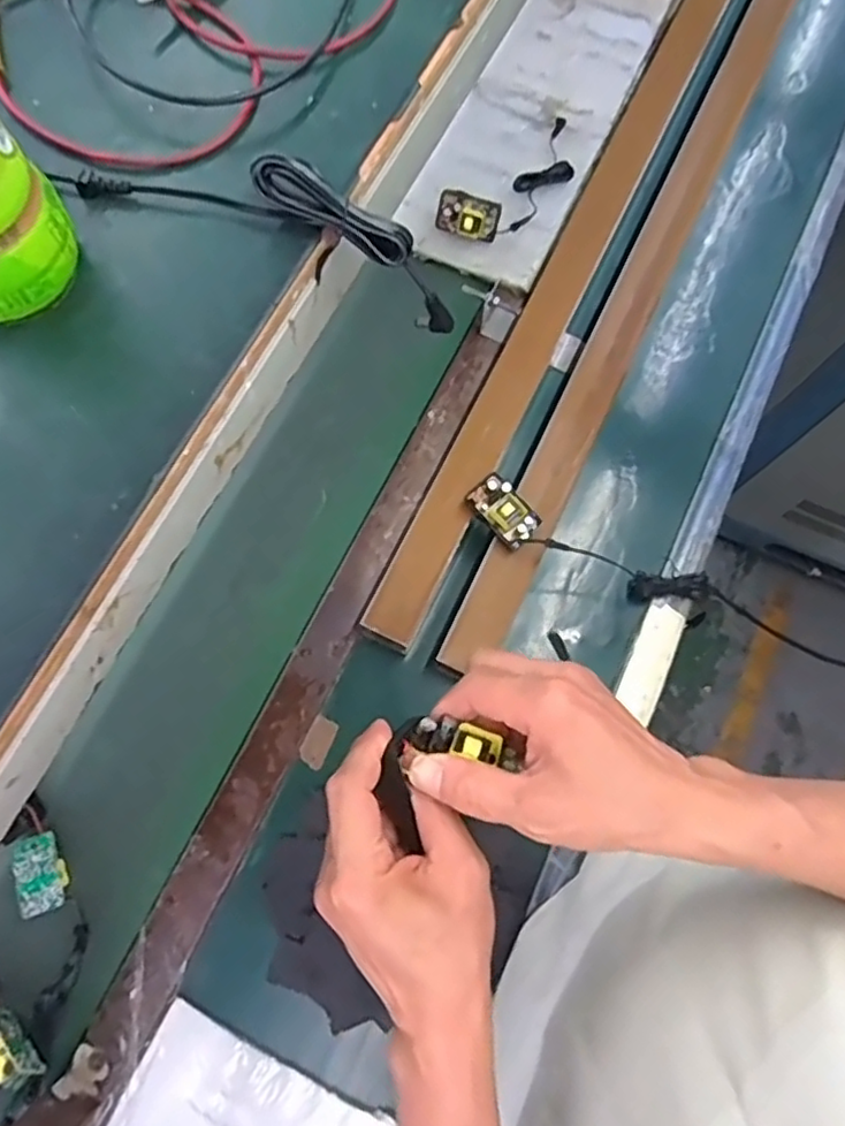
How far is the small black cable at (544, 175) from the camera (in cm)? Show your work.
Endpoints: (564, 118), (504, 231)
Actual span ≈ 15.4 cm
Span in pixels = sqrt((564 - 504)^2 + (231 - 118)^2) = 128 px
Focal length ≈ 720 px
Distance = focal length * actual span / span in pixels = 720 * 15.4 / 128 = 86.6 cm
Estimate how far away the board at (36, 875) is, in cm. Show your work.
Endpoints: (29, 835), (49, 912)
Actual span ≈ 7.1 cm
Span in pixels = sqrt((49 - 29)^2 + (912 - 835)^2) = 80 px
Distance = focal length * actual span / span in pixels = 720 * 7.1 / 80 = 63.9 cm
